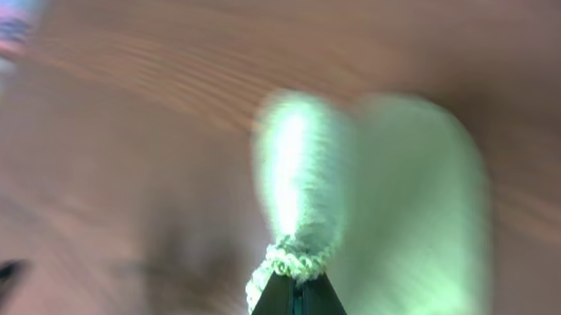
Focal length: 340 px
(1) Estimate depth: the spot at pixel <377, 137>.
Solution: That's 324 mm.
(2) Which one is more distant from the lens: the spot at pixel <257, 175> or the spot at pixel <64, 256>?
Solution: the spot at pixel <64, 256>
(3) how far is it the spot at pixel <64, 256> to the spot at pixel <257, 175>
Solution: About 320 mm.
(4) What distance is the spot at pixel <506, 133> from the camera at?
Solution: Approximately 278 mm.
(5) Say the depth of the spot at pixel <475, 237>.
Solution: About 271 mm.
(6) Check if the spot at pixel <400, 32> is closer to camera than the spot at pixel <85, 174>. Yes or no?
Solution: Yes
